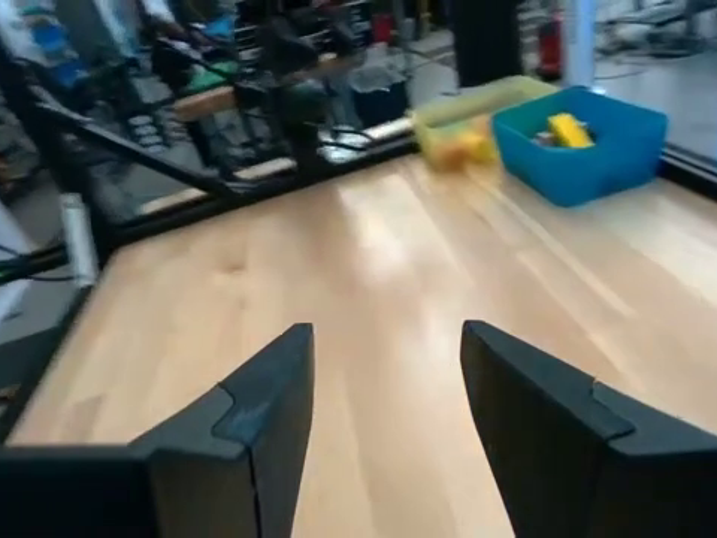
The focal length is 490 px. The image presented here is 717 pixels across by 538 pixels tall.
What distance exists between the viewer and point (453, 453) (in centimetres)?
32.2

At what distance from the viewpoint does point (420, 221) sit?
595 millimetres

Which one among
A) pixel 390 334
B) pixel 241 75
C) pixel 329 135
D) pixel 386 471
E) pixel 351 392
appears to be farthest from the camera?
pixel 329 135

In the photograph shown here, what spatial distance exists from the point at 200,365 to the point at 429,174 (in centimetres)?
42.2

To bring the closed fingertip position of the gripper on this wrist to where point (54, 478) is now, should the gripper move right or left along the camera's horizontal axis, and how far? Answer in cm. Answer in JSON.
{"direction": "left", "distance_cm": 2.9}

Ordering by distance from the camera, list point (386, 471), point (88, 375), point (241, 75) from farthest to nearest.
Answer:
point (241, 75) > point (88, 375) > point (386, 471)

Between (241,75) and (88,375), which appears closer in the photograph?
(88,375)

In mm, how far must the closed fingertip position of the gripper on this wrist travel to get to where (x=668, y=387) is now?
293

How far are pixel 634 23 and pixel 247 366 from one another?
15.788ft

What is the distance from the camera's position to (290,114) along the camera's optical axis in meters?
0.703

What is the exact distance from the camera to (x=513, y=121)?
65.1cm

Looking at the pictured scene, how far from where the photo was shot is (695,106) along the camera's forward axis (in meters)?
2.702

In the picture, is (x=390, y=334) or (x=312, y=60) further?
(x=312, y=60)

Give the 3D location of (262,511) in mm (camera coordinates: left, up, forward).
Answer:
(13, -32, 63)

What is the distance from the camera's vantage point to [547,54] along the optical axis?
351.5cm

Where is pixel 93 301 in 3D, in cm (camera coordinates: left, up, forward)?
(36.7, -4.5, 65.5)

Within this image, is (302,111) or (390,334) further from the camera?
(302,111)

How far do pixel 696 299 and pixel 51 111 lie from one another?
31.52 inches

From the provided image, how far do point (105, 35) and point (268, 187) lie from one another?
2746 millimetres

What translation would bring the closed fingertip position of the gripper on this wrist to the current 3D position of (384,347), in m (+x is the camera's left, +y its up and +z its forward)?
(-0.016, -0.050, 0.316)

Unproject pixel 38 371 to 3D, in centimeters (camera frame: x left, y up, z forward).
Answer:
(36.6, -11.7, 53.6)

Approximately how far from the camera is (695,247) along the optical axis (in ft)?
1.395

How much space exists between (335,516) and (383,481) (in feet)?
0.122

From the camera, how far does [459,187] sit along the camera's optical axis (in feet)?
2.117

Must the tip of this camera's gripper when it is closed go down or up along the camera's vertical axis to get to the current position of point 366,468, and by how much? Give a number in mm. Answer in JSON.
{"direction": "down", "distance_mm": 117}

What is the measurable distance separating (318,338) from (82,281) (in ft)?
1.445

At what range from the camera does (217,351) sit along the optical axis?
0.483 m
